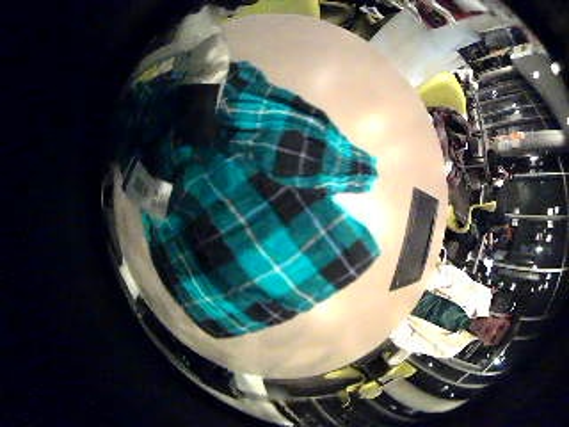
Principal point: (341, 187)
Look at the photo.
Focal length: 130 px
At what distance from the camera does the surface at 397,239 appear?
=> 9 inches
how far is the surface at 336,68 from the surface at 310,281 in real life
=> 12 inches
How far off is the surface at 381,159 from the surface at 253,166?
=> 8 inches
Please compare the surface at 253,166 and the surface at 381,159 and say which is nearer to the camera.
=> the surface at 253,166
